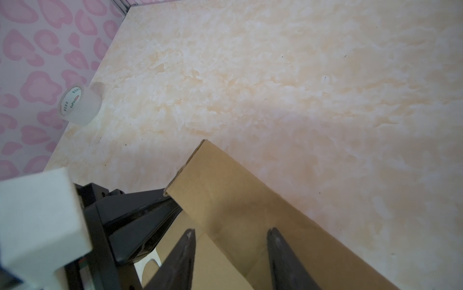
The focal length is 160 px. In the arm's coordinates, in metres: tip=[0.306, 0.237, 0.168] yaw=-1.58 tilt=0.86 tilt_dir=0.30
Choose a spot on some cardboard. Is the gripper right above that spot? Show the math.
Cardboard: at (232, 204)
Where the gripper would land: (233, 235)
Offset right in the image: about -0.001 m
Offset up in the image: about 0.018 m
Image right, in the arm's axes = (cos(yaw), sin(yaw)) = (cos(-1.58), sin(-1.58)) = (-0.009, -1.000)
Image up, in the arm's axes = (-sin(yaw), cos(yaw)) = (1.000, -0.009)
Move = offset right * image right + offset up * image up = -0.001 * (-0.009, -1.000) + 0.018 * (1.000, -0.009) = (0.018, 0.001) m
Target = tip + move = (0.306, 0.237) + (0.018, 0.001) = (0.324, 0.238) m
Distance to move = sqrt(0.018^2 + 0.001^2) = 0.018 m
Lined up (within 0.02 m)? 0.018 < 0.02, so yes
